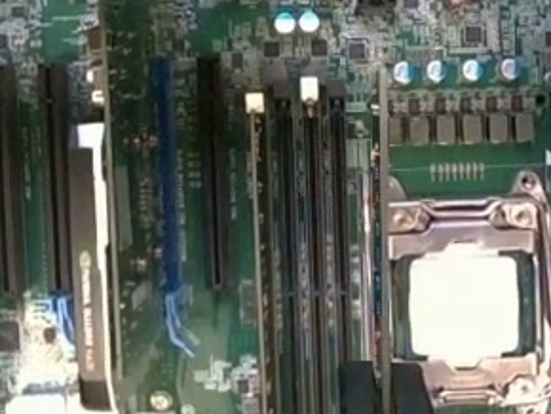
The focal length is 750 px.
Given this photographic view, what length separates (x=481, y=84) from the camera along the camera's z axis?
0.288 metres

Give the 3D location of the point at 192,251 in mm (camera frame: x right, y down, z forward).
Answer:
(-32, 17, 302)

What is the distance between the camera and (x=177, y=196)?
30.0cm

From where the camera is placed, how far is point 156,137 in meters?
0.280

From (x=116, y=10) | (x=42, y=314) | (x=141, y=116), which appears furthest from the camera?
(x=42, y=314)

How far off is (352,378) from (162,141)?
0.166 metres

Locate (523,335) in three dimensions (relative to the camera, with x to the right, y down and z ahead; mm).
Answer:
(99, 51, 295)

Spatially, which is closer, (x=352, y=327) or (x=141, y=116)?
(x=141, y=116)

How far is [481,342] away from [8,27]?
0.223 m

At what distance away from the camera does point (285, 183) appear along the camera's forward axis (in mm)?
292

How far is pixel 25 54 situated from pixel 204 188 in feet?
0.290

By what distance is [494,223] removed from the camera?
0.292 metres

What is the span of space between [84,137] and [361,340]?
13.6 cm

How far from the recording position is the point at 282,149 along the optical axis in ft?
0.950

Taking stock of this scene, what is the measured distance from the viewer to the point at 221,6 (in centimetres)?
29.2

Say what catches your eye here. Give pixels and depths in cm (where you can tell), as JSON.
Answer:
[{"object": "ram", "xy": [380, 245]}, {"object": "CPU socket", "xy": [466, 302], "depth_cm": 29.1}]

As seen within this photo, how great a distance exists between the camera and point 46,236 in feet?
0.973

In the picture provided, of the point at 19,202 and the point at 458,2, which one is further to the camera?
the point at 19,202
